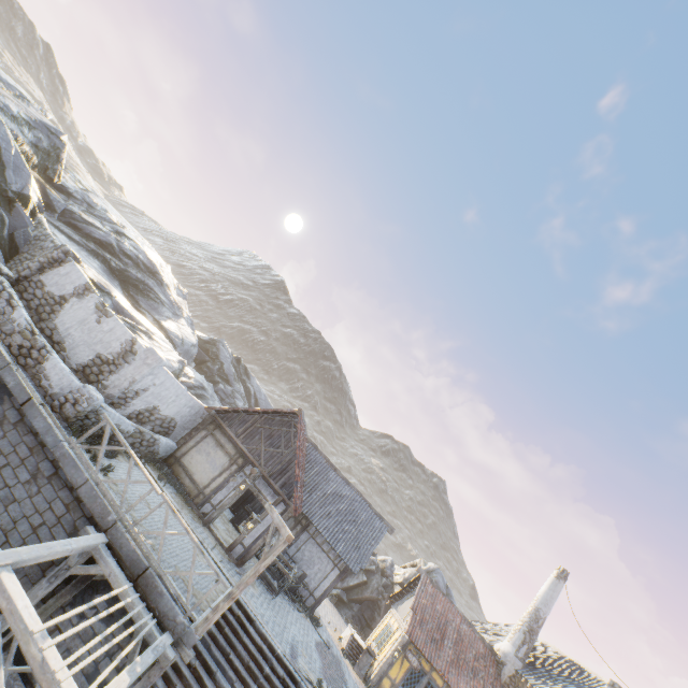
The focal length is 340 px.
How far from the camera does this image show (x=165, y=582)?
8641 mm

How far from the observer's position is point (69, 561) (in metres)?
7.88

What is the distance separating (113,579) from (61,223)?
20.6 metres

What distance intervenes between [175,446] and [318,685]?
10394 millimetres

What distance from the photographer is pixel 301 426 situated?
15.8 metres

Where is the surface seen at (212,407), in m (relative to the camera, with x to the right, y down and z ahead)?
(-5.90, 2.87, 15.42)

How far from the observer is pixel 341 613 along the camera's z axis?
24578mm

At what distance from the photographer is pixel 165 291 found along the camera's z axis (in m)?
27.2

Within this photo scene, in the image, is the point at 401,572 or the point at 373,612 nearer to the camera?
the point at 373,612

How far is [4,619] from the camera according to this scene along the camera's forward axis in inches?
293

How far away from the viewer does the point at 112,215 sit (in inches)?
1009

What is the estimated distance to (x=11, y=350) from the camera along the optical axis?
1092cm

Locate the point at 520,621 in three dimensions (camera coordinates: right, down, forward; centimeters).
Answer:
(1039, 1633, 2022)

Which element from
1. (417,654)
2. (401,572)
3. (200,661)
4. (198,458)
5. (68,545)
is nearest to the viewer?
(68,545)

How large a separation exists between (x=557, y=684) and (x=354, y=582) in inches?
526

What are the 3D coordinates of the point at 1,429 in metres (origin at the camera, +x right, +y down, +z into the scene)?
(-9.69, 2.42, 9.73)

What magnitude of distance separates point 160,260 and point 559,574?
121 feet

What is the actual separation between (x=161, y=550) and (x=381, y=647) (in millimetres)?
16344

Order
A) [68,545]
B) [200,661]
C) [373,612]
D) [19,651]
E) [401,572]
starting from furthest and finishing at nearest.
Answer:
[401,572] → [373,612] → [200,661] → [19,651] → [68,545]

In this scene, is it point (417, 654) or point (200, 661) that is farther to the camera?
point (417, 654)

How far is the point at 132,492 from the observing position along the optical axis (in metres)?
10.9

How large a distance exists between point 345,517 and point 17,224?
20.8 m

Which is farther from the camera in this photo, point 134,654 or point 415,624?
point 415,624
